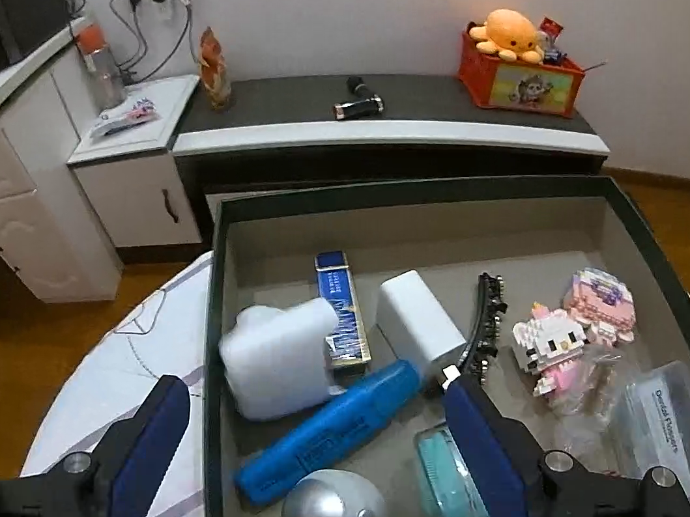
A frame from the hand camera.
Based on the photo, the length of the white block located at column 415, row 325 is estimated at 5.1 cm.
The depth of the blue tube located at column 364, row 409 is 18.2 cm.
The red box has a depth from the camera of 90.1 cm.
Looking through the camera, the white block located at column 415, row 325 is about 18.7 cm away.
